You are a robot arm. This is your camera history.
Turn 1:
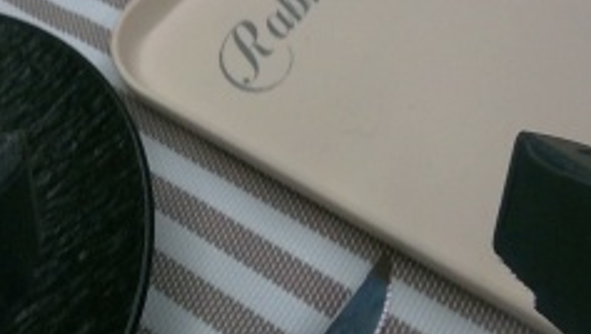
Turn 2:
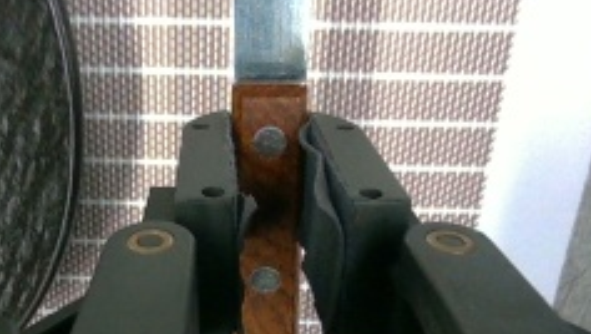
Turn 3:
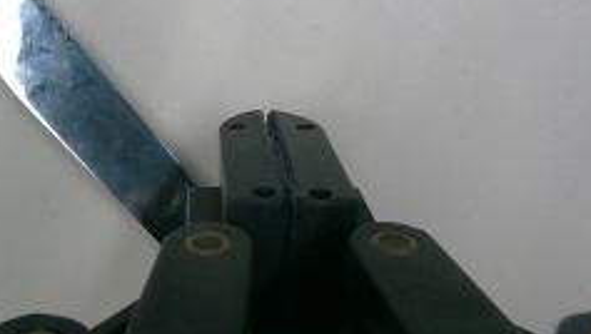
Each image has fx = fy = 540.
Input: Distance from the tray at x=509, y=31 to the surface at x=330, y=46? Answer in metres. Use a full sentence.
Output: The segment joining the surface at x=330, y=46 and the tray at x=509, y=31 has a length of 0.039 m.
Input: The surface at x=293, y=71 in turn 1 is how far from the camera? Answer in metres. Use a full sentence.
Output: As far as I can tell, the surface at x=293, y=71 in turn 1 is 0.214 m from the camera.
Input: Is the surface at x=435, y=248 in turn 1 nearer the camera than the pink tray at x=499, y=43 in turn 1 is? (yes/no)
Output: yes
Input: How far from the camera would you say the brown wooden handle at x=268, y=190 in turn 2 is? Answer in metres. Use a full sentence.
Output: Seen from the camera, the brown wooden handle at x=268, y=190 in turn 2 lies at a depth of 0.099 m.
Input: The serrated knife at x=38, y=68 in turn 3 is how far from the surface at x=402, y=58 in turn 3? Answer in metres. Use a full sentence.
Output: The 3D distance between the surface at x=402, y=58 in turn 3 and the serrated knife at x=38, y=68 in turn 3 comes to 0.075 m.
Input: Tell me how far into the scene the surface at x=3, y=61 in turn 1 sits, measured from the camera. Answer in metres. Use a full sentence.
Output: The surface at x=3, y=61 in turn 1 sits 0.192 m from the camera.
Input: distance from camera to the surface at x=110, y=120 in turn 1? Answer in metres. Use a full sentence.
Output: The z-distance from the camera to the surface at x=110, y=120 in turn 1 is 0.177 m.
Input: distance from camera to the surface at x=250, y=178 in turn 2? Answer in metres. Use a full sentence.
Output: From the lens, the surface at x=250, y=178 in turn 2 is about 0.098 m away.
